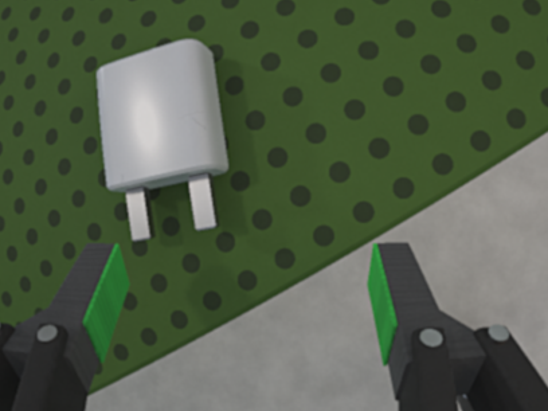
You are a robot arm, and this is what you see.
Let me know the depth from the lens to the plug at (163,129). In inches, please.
5.1 inches.
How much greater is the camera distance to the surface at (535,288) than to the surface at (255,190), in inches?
27.2 inches.
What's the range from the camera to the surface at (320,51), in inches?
5.5 inches.
